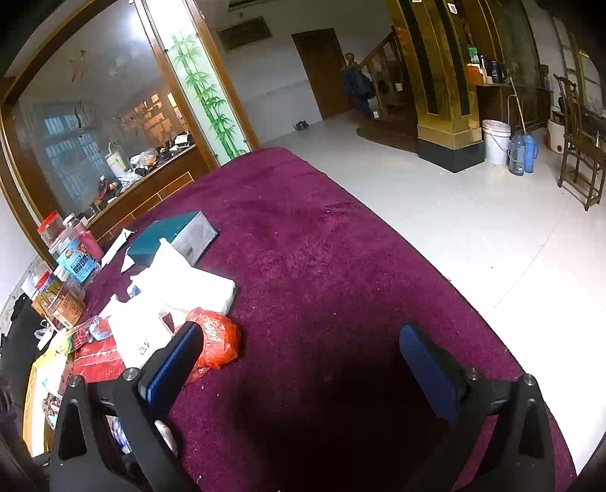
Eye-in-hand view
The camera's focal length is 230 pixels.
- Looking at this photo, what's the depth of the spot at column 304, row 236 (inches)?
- 10.3 in
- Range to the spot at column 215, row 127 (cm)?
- 112.4 cm
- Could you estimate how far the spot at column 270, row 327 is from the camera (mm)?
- 186 mm
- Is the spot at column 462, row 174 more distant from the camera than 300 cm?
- no
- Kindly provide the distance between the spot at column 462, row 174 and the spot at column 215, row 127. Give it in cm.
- 184.2 cm
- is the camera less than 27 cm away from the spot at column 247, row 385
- yes
